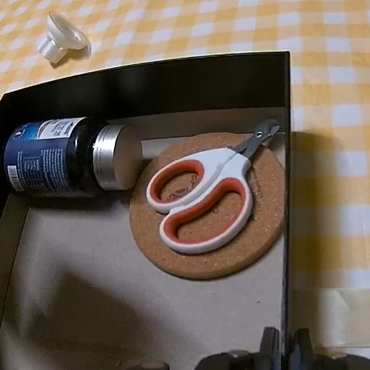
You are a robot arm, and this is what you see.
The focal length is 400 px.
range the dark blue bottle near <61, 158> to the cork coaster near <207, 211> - 9.5 centimetres.
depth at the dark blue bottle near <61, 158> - 23.3 centimetres.
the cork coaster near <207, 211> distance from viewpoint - 22.8 centimetres.
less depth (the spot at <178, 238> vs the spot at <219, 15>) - The spot at <178, 238>.
